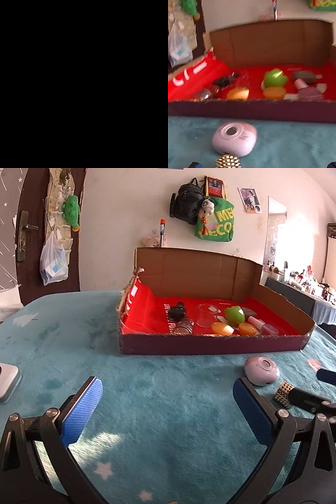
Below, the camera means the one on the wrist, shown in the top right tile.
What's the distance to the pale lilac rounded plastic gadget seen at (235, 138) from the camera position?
15.1 centimeters or so.
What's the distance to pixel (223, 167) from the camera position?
11.6 centimeters or so.
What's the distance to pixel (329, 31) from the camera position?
33.6 centimeters or so.
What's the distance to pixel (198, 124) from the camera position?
22.4 centimeters or so.
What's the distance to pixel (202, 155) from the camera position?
16.0 centimeters or so.
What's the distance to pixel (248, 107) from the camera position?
19.3 centimeters or so.
